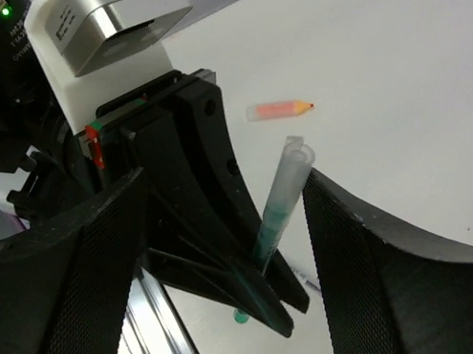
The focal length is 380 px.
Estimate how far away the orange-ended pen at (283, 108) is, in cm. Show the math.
Actual size ≈ 10.2 cm
Endpoints: (247, 113), (313, 105)
Size in pixels = sqrt((313 - 247)^2 + (113 - 105)^2) = 66 px
Depth = focal length * actual size / size in pixels = 380 * 10.2 / 66 = 58.7 cm
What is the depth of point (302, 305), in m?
0.18
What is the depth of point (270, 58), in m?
0.64
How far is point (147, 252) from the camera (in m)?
0.19
